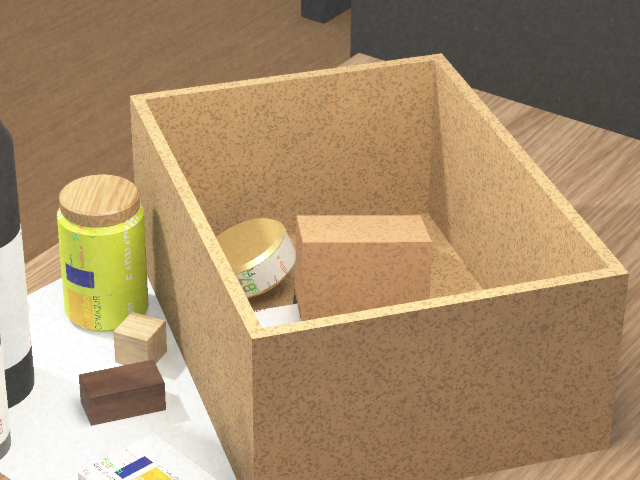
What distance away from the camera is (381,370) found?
1368 millimetres

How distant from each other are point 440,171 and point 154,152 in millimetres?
310

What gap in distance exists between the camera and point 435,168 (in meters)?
1.752

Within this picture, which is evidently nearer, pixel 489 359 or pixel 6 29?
pixel 489 359

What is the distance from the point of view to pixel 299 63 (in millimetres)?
3729

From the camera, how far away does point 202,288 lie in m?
1.459

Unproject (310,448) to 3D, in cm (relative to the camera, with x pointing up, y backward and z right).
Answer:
(-15.8, -138.6, -0.7)

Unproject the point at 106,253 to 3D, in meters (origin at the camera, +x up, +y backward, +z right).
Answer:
(-0.012, -1.571, -0.184)

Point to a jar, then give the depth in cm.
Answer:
[102,251], 157.0 cm

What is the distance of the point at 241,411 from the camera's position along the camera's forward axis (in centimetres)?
138.9

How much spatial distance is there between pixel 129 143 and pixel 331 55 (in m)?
0.541

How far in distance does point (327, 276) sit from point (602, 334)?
0.231 metres

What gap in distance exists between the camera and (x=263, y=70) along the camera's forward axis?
3.700 metres

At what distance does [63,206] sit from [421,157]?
0.375 metres

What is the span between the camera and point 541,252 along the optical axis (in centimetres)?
152.8

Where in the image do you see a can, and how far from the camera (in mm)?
[258, 254], 1623 mm

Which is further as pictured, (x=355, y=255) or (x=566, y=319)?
(x=355, y=255)

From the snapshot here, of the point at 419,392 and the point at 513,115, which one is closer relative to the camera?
the point at 419,392

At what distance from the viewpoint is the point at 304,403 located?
53.61 inches
